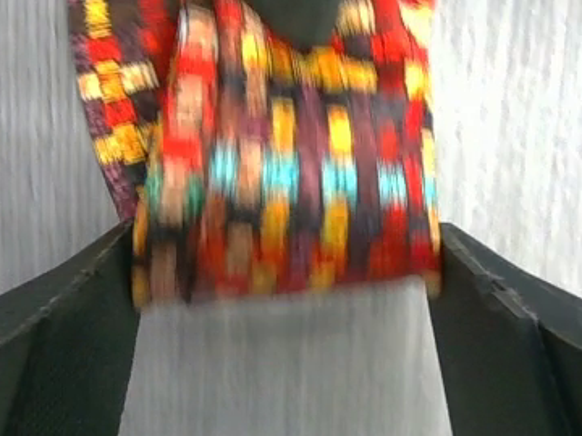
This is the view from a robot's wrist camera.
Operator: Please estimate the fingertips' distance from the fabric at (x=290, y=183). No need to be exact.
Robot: 3 cm
